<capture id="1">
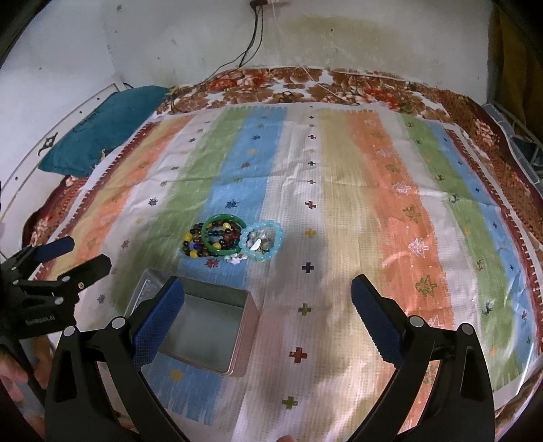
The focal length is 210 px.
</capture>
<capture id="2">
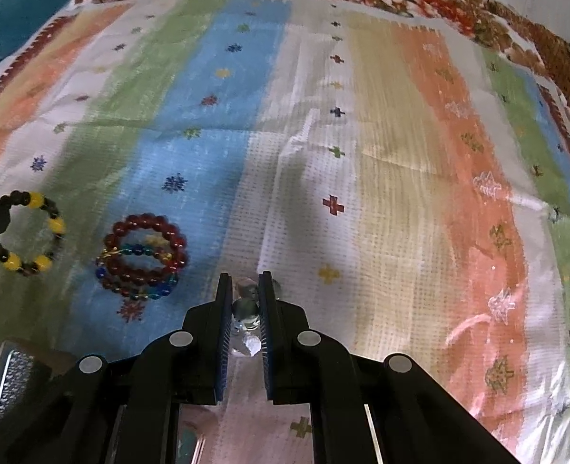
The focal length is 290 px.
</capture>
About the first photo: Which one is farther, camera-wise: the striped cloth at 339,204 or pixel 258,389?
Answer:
The striped cloth at 339,204
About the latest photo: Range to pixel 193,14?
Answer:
38.5 cm
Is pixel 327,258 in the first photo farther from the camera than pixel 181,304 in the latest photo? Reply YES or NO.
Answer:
YES
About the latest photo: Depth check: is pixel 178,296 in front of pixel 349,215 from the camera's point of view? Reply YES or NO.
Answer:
YES
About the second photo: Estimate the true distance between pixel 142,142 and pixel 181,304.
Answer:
17.2 cm
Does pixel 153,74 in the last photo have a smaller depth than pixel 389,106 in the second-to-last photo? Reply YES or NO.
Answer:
YES
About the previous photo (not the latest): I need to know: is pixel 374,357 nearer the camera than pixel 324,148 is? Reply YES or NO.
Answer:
YES
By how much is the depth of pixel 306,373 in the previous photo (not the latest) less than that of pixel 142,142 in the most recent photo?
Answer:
7.9 cm
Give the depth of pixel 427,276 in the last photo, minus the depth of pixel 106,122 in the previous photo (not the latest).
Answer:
-35.9 cm
